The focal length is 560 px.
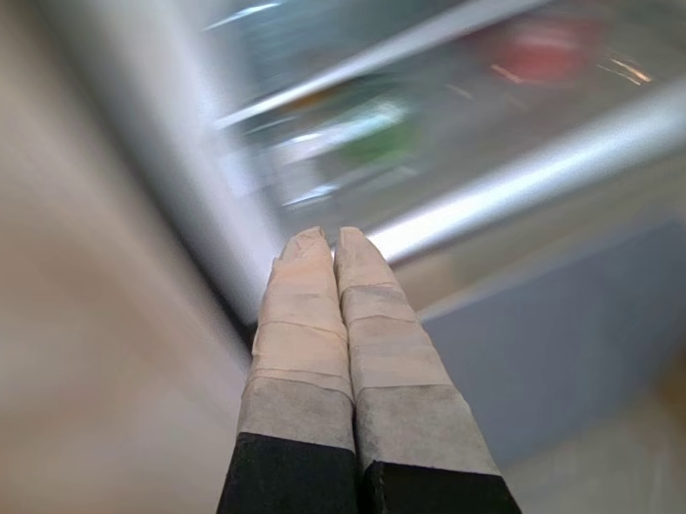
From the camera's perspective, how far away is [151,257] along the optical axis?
47.3 cm

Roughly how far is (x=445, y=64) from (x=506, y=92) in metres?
0.080

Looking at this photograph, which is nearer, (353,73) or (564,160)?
(353,73)

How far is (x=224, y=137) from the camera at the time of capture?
40.0 cm

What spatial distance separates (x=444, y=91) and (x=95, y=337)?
1.260 feet

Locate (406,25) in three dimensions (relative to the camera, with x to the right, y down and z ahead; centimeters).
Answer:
(4.3, -16.6, 41.6)

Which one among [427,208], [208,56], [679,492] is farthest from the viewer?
[679,492]

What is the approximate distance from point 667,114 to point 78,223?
569 mm

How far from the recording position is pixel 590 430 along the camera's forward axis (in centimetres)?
122.4

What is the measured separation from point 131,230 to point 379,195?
21.9 centimetres

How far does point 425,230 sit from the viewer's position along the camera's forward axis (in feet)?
1.868

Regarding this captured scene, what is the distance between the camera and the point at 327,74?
0.411 metres

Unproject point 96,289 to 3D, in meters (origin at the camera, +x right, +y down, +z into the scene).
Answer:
(-0.217, 0.028, 0.474)

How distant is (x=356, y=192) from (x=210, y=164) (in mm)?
147

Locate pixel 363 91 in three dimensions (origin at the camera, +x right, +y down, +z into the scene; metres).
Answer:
(0.013, -0.126, 0.437)

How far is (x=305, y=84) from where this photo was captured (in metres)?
0.407

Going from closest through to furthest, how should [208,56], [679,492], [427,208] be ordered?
[208,56], [427,208], [679,492]

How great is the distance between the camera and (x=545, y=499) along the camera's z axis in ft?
3.801

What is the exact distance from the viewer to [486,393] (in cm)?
79.9

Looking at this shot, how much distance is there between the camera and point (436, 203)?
0.568 metres

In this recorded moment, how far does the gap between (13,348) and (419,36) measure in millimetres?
435

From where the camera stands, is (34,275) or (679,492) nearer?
(34,275)

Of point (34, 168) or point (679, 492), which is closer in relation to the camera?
point (34, 168)
